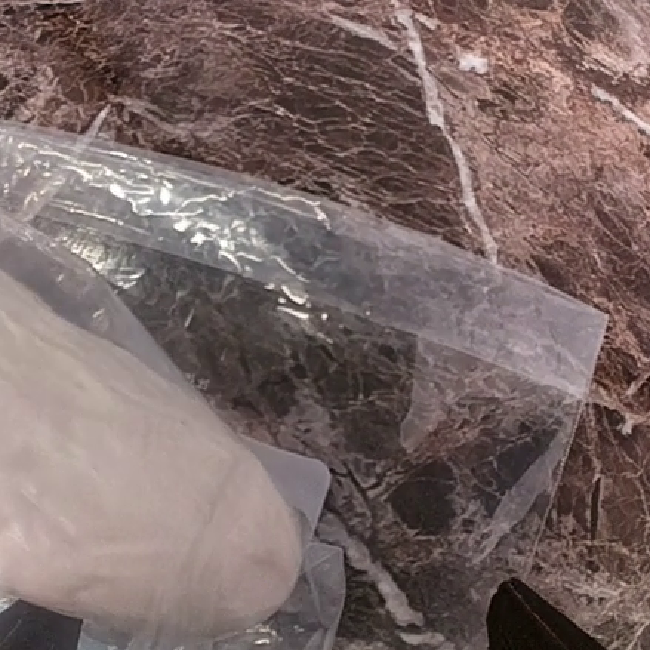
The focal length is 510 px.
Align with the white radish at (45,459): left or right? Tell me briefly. Left!
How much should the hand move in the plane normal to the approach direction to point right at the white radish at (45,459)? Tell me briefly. The gripper should go 46 mm left and 31 mm up.
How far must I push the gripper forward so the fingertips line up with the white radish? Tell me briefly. 10 mm along the approach axis.
